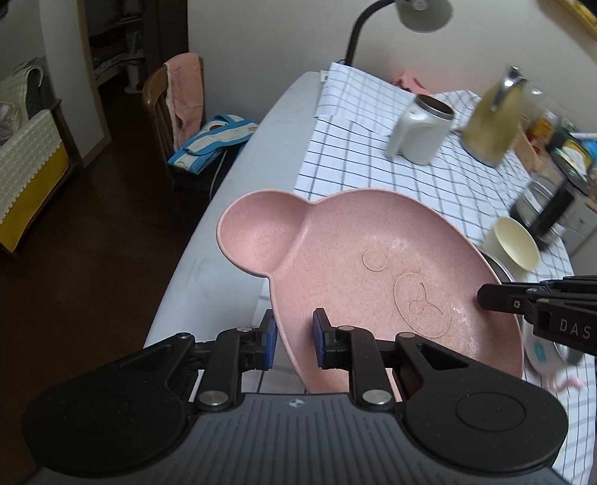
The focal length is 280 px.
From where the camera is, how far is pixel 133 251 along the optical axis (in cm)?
119.7

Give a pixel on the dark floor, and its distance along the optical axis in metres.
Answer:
[93, 261], 1.126 metres

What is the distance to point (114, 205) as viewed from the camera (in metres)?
1.346

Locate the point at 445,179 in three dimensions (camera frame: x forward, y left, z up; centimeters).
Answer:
(52.2, -32.3, 14.8)

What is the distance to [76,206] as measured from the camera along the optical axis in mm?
1304

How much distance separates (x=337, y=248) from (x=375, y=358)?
114 mm

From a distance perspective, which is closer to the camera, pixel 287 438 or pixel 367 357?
pixel 287 438

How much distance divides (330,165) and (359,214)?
0.324 metres

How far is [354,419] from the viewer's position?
0.169 feet

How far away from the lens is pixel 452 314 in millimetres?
176

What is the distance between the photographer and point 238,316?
309 millimetres

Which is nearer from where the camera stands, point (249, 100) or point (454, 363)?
point (454, 363)

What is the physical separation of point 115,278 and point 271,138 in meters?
1.035

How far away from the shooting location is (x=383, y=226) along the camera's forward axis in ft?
0.645

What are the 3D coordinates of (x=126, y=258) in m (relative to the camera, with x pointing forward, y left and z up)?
(1.169, 0.809, -0.048)

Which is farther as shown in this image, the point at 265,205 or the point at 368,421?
the point at 265,205

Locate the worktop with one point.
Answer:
(231, 194)

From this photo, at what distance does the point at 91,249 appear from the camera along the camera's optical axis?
1164 mm

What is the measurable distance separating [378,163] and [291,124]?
0.209m
